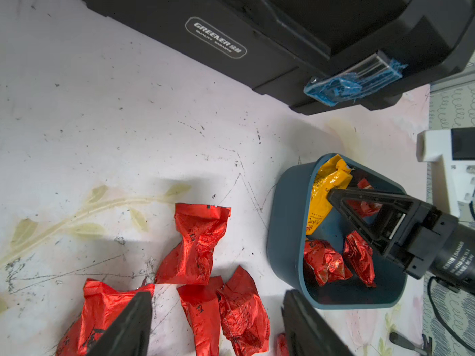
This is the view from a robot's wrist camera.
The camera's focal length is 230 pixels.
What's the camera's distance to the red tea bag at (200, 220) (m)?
0.21
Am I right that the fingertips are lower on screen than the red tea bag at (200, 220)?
yes
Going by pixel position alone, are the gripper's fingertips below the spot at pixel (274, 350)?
no
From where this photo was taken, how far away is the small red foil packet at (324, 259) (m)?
0.29
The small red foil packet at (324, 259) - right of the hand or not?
yes
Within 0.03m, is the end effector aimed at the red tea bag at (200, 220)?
no
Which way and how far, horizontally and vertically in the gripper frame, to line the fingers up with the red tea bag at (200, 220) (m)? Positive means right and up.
-0.02, -0.04
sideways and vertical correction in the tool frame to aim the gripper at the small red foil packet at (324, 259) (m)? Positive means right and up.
0.14, -0.14
